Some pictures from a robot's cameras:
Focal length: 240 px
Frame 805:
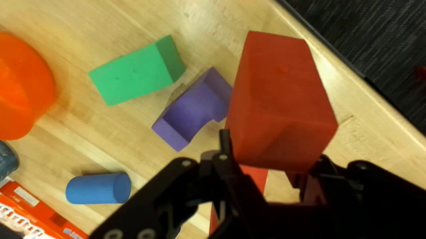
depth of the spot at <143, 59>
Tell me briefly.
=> It's 7.9 inches away.
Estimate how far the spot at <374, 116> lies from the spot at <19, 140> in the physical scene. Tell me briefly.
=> My estimate is 17.3 inches.
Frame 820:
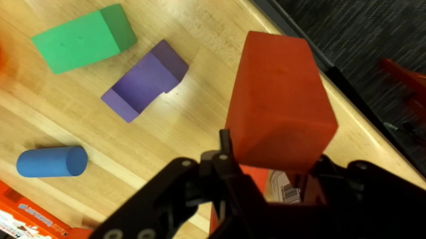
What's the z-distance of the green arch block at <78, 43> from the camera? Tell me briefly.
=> 8.1 inches, roughly.
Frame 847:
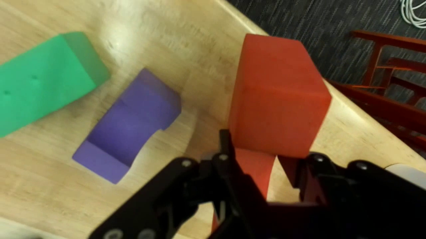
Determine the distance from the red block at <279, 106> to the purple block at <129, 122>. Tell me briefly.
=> About 4.2 inches, straight-line.
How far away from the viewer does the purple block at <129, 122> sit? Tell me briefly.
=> Estimated at 6.6 inches.
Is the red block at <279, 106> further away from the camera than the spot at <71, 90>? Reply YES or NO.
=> NO
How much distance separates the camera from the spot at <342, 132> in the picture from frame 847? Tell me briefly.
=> 9.4 inches, roughly.
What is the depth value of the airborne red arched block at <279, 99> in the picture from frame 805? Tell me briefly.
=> About 4.0 inches from the camera.
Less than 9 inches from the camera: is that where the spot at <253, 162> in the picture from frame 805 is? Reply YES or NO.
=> YES
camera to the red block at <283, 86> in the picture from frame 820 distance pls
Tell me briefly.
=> Around 4.3 inches.
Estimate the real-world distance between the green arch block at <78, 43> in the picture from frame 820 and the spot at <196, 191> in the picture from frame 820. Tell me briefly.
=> Roughly 6.7 inches in a straight line.
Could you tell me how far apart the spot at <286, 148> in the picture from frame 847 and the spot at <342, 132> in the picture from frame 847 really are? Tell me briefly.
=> It comes to 5.7 inches.
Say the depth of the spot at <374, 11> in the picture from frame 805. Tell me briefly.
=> 41.5 inches.
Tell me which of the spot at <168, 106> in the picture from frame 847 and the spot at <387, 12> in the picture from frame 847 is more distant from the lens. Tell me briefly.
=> The more distant is the spot at <387, 12> in the picture from frame 847.
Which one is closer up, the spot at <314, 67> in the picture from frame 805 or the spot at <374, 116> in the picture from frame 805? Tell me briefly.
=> The spot at <314, 67> in the picture from frame 805 is in front.
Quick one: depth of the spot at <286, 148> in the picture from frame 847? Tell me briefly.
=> 4.9 inches.
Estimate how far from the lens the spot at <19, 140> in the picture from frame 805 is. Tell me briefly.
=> Around 13.6 inches.
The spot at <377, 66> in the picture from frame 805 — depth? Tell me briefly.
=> Approximately 45.9 inches.
